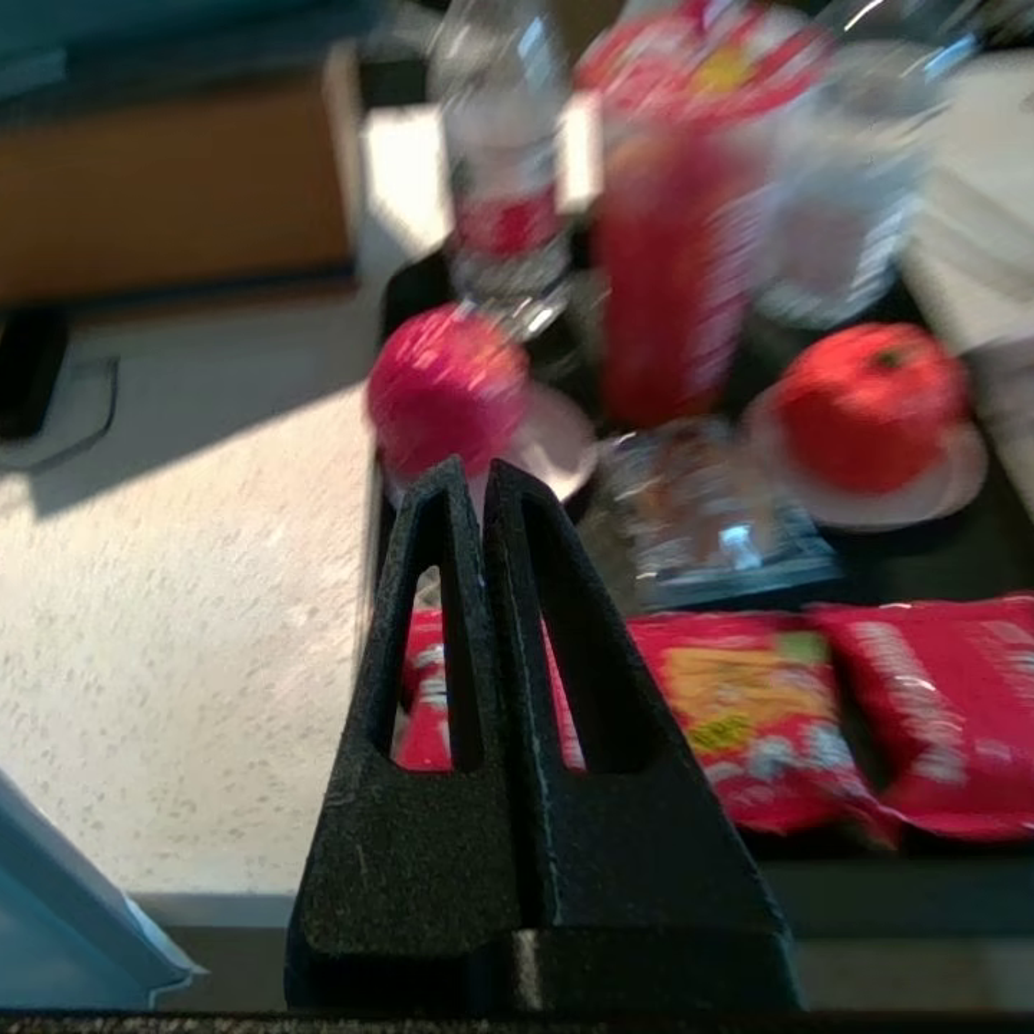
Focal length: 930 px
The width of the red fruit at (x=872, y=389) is 8.1 centimeters.
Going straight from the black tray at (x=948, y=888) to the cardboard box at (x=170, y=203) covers 50.9 centimeters.
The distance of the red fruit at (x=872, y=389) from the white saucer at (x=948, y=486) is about 6.6 centimeters.
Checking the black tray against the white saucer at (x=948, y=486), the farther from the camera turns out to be the white saucer.
